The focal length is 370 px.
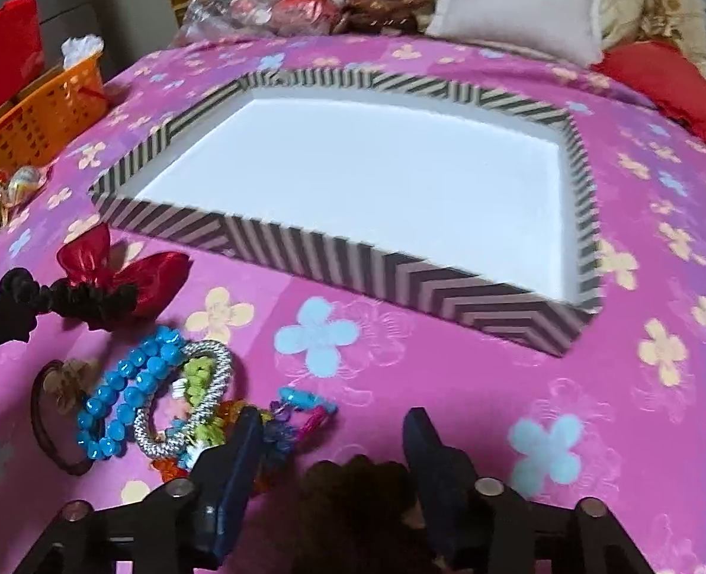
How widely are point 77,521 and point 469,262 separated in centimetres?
19.7

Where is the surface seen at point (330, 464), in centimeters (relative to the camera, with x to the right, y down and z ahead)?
(-0.7, 6.0, 11.3)

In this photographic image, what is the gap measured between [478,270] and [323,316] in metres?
0.084

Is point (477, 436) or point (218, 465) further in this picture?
point (477, 436)

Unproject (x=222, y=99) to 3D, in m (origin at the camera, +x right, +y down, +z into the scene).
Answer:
(-0.129, -0.197, 0.325)

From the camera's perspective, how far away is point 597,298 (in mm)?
125

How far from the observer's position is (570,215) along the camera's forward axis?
0.196 meters

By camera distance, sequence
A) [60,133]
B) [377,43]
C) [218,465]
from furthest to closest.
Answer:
[377,43], [60,133], [218,465]

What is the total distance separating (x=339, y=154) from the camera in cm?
26.6

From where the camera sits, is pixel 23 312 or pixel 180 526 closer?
pixel 180 526

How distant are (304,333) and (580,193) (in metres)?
0.182

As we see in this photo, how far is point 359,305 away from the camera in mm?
177

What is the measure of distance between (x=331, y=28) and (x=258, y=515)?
923 mm

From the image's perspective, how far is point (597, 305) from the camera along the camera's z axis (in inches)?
4.81

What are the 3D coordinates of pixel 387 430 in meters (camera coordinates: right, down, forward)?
(0.014, 0.056, 0.137)

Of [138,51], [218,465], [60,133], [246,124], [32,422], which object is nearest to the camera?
[218,465]

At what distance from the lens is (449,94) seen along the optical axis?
28.6 cm

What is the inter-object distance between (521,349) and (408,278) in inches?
2.51

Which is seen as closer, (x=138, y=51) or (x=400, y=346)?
(x=400, y=346)

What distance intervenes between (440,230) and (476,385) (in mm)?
95

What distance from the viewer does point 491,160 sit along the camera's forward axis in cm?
25.3

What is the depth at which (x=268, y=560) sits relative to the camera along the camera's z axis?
105mm

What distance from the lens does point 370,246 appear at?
148 millimetres
